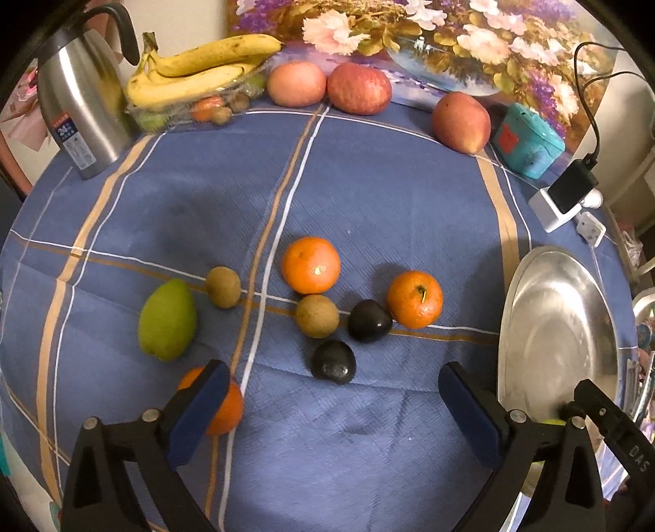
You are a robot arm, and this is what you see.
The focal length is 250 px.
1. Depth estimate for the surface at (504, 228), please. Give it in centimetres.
19.6 cm
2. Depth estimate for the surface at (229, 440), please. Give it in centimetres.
12.6 cm
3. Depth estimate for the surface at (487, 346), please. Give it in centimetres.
15.9 cm
